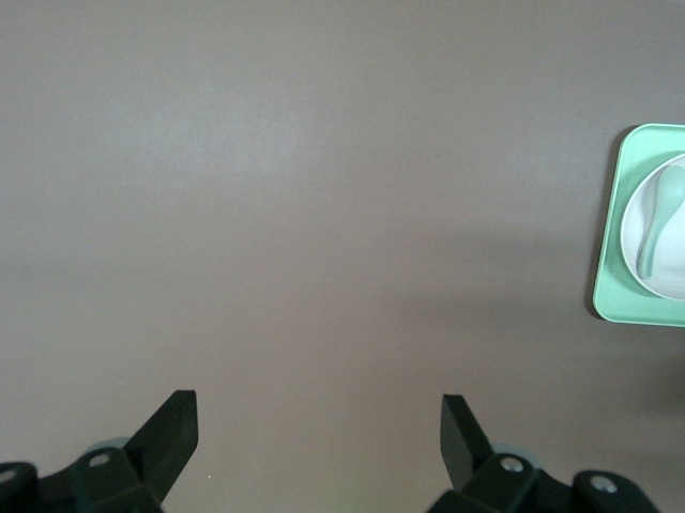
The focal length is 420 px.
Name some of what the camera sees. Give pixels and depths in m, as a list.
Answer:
- spoon (660, 219): 0.538 m

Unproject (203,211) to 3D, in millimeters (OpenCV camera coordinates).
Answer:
(-196, -69, 572)

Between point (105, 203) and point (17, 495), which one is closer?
point (17, 495)

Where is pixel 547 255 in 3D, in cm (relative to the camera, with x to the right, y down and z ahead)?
(27.7, -0.7, 56.8)

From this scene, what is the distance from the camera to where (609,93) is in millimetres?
529

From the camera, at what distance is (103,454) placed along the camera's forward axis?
0.357 feet

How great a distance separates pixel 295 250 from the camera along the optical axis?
0.577 metres

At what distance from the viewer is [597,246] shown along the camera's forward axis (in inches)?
22.19

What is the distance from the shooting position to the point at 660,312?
570mm

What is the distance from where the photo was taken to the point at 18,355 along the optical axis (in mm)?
618

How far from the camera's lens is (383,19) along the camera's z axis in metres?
0.523

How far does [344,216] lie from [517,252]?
24.3cm

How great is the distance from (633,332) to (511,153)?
31.1 cm

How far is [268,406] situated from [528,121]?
0.541 metres

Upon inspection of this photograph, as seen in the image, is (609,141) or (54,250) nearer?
(609,141)

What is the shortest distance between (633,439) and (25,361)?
0.917 meters

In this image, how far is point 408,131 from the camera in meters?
0.545

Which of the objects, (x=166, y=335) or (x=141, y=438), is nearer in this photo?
(x=141, y=438)
